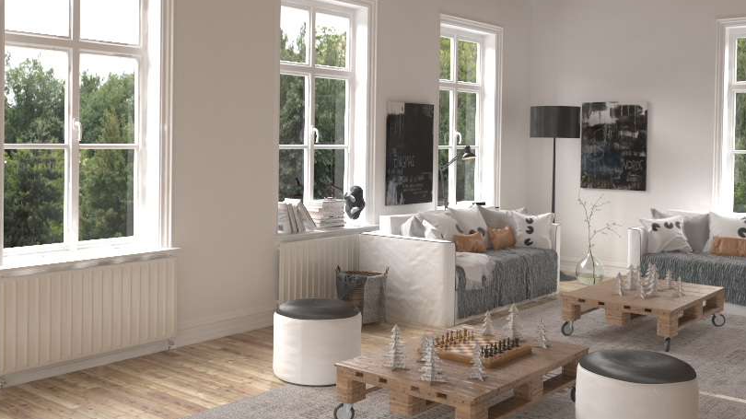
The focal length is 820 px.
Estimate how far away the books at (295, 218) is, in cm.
628.1
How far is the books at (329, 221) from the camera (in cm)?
662.4
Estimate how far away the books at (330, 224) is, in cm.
661.9
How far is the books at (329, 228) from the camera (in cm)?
662.5
